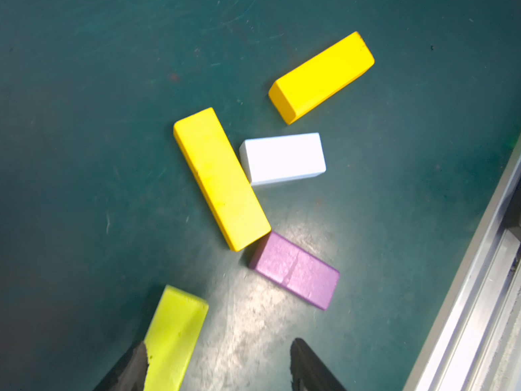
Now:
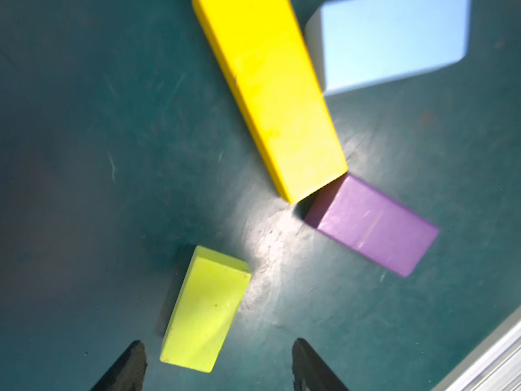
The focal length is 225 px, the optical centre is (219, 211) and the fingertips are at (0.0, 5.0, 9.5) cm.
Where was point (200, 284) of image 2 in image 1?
[167, 314]
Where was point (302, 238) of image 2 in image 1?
[247, 282]
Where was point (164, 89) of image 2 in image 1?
[152, 175]
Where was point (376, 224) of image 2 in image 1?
[296, 267]
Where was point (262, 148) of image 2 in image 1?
[215, 213]
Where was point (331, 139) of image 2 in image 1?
[258, 210]
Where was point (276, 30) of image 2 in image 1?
[220, 149]
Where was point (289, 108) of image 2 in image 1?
[230, 190]
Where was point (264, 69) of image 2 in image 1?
[214, 169]
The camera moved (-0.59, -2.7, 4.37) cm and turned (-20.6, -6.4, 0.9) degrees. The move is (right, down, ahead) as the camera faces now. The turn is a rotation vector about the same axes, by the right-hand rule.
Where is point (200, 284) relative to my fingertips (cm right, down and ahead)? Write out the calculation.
In image 1: (167, 314)
Lens distortion: small
Corrected for the turn = (167, 314) rotated by (20.6, 6.4, -0.9) degrees = (197, 226)
Disparity in y = 226 - 284 = -58 px
Pixels from centre = 226 - 211 = 15 px
Depth = (focal length · move down - pixels from centre · move ahead) / disparity = (225 · (-2.7) - 15 · 4.37) / (-58) = (-607.5 - 65.55) / (-58) = -673.05 / (-58) = 11.6 cm
Right of the camera ≈ -1.0 cm
Down from the camera ≈ 3.5 cm
Offset = (right, down, depth) - fingertips = (-1.0, 3.5, 11.6) - (0.0, 5.0, 9.5) = (-1.0, -1.5, 2.1) cm
Is that point where the fingertips would close? no
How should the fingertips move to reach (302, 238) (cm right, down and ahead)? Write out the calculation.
In image 1: (247, 282)
Lens distortion: small, but non-square pixels can throw off triangulation
Depth by eye ≈ 12.6 cm
Right of the camera = (x - centre x) · depth / focal length = (302 - 219) · 12.6 / 225 = 4.6 cm
Down from the camera = (y - centre y) · depth / focal length = (238 - 211) · 12.6 / 225 = 1.5 cm
Offset = (right, down, depth) - fingertips = (4.6, 1.5, 12.6) - (0.0, 5.0, 9.5) = (4.6, -3.5, 3.1) cm
Is that point where the fingertips would close? no
